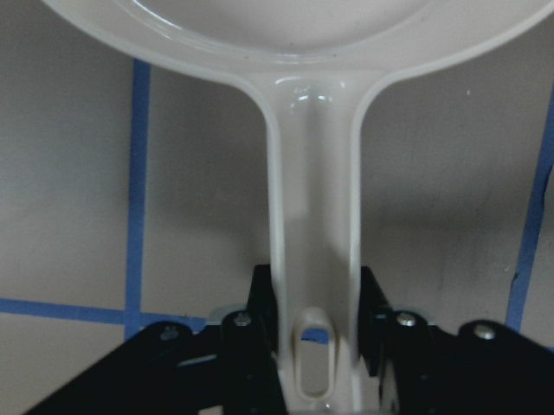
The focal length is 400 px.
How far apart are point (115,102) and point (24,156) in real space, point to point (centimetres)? About 6 cm.
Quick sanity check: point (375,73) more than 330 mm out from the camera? no
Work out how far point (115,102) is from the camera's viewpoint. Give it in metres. Somewhere near 0.24 m.
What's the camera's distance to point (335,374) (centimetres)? Looks like 15 cm.
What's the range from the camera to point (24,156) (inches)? Roughly 9 in from the viewpoint.
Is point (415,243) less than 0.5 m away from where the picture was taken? yes
